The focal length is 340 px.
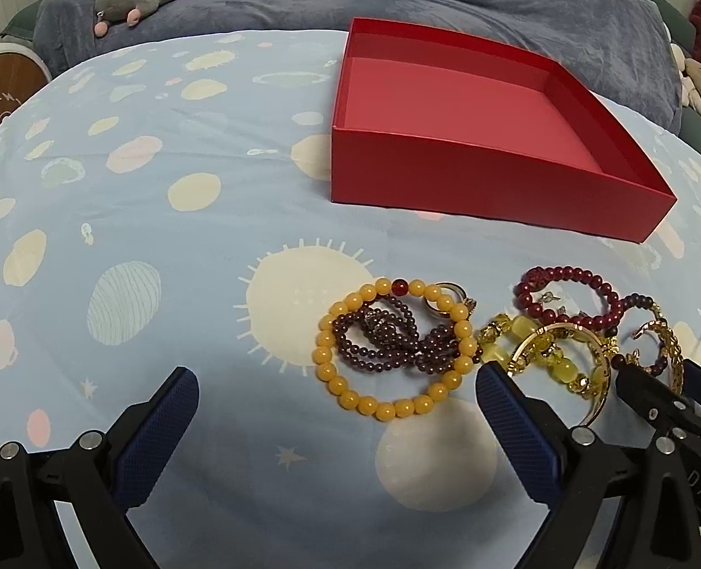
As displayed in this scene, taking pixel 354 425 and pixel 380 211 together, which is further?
pixel 380 211

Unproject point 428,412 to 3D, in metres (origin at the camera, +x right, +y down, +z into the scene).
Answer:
(0.031, 0.052, 0.128)

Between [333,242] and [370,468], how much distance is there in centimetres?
10.8

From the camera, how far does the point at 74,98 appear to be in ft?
0.899

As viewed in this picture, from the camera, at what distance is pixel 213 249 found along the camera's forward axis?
0.163 meters

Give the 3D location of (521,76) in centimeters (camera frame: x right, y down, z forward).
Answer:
(20.2, -23.6, 30.4)

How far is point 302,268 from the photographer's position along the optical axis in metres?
0.161

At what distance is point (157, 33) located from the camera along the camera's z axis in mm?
641

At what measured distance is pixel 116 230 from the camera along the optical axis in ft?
0.541

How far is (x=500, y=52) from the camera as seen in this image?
285mm

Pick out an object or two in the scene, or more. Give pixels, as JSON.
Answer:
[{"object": "amber bracelet", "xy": [389, 350]}, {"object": "ring", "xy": [450, 294]}]

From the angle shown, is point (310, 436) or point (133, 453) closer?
point (133, 453)

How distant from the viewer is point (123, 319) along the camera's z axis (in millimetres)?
137

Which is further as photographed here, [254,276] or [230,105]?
[230,105]

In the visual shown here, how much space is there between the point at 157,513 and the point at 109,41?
3.823ft

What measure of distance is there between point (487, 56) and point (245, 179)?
303mm

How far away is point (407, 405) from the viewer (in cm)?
12.4

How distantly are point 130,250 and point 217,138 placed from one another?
0.107 m
